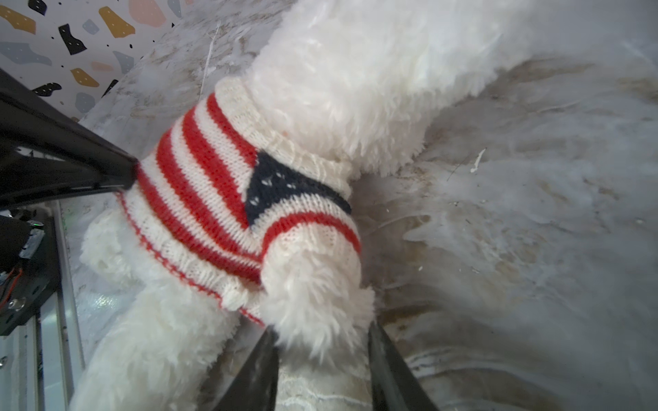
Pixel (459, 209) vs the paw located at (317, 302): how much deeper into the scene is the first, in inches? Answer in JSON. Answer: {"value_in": 2.6}
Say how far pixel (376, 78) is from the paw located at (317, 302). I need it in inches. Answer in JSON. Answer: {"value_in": 3.5}
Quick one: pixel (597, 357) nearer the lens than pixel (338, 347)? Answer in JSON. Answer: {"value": false}
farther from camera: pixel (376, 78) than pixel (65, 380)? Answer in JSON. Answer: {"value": false}
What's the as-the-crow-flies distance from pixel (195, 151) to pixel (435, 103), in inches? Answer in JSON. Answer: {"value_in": 4.6}
